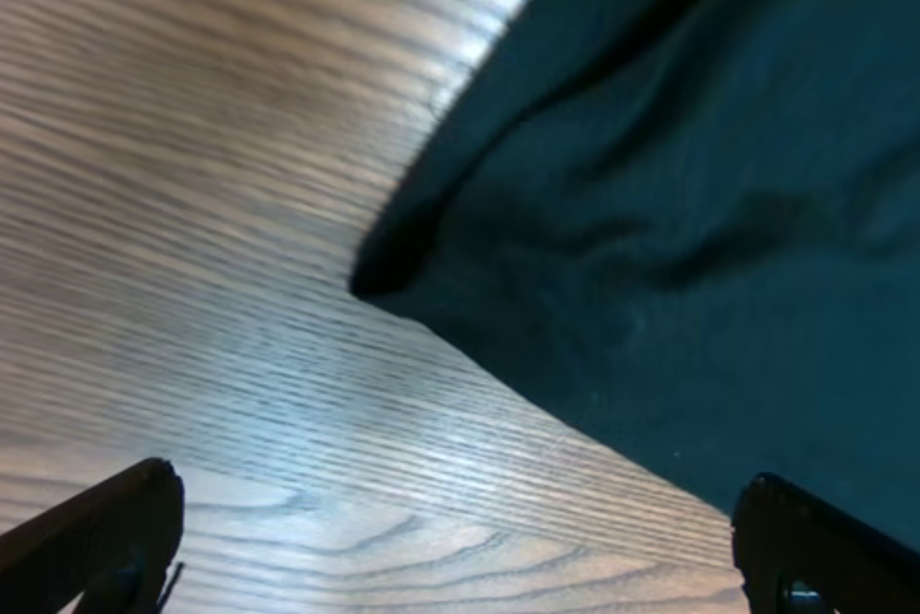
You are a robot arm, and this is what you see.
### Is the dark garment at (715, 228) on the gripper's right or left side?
right

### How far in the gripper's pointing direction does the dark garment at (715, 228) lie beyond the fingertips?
9.8 cm

